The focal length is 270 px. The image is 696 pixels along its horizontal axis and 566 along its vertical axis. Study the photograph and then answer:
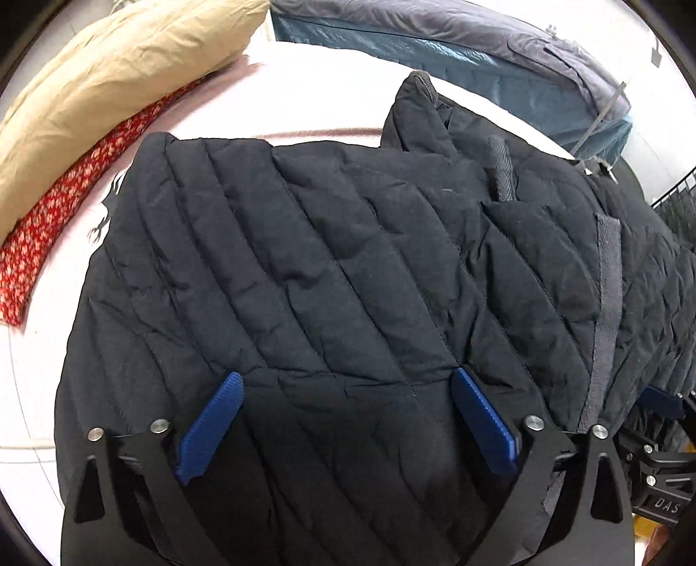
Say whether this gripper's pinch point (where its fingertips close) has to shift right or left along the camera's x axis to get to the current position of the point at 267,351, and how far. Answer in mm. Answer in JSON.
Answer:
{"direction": "left", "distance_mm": 30}

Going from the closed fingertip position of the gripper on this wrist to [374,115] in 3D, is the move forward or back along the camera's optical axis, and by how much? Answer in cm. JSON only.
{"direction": "forward", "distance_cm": 7.9}

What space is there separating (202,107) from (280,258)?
28.8cm

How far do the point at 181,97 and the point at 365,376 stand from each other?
1.356 feet

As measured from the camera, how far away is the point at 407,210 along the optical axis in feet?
0.347

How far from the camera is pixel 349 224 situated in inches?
4.04

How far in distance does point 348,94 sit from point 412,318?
0.249 metres

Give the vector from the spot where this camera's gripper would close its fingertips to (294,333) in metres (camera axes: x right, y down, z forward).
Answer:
(-0.020, -0.018, -0.030)

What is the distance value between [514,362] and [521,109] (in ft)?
2.640

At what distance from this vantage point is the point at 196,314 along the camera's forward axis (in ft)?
0.329

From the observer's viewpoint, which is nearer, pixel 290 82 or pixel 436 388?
pixel 436 388

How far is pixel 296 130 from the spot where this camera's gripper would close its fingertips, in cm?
19.6

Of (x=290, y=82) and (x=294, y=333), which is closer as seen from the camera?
(x=294, y=333)

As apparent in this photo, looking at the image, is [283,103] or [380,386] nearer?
[380,386]

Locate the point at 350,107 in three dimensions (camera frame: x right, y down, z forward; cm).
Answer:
(0.6, -17.8, 21.4)

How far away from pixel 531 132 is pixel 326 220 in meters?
0.310

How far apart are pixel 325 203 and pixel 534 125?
821 millimetres

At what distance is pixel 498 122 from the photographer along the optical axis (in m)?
0.218

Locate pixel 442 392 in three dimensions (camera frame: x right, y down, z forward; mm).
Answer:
(41, 43, 99)

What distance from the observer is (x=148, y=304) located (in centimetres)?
10.1

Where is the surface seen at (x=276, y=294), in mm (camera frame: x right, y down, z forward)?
(-27, 2, 103)

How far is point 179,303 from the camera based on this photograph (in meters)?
0.101

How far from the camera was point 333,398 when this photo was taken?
0.313 feet

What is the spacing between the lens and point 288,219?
10.4 cm

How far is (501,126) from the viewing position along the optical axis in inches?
8.50
